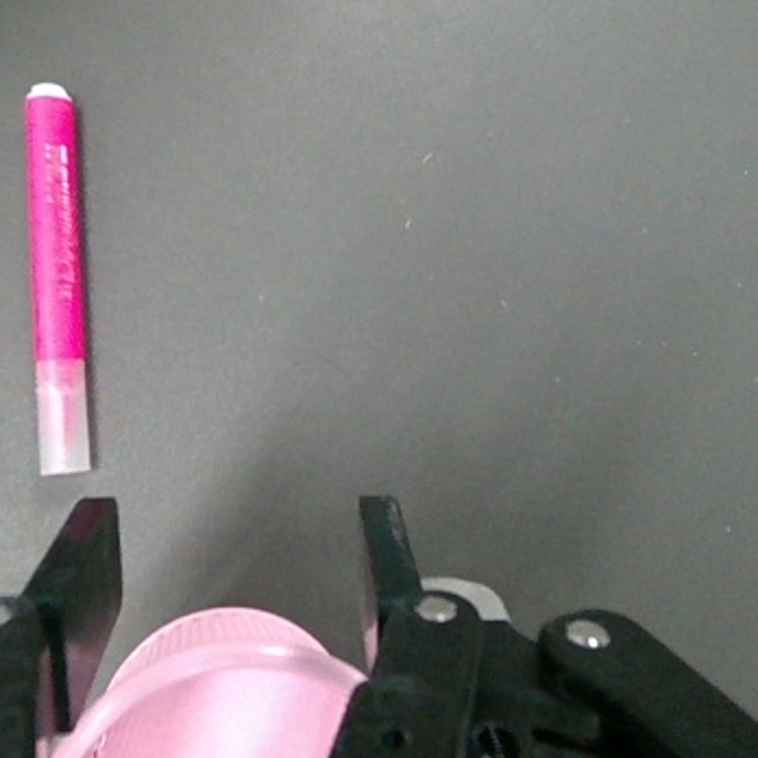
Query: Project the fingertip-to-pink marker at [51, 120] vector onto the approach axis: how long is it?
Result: 135 millimetres
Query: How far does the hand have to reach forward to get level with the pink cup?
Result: 15 millimetres
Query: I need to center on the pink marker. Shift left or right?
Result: left
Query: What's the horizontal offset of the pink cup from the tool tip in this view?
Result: left: 3 millimetres
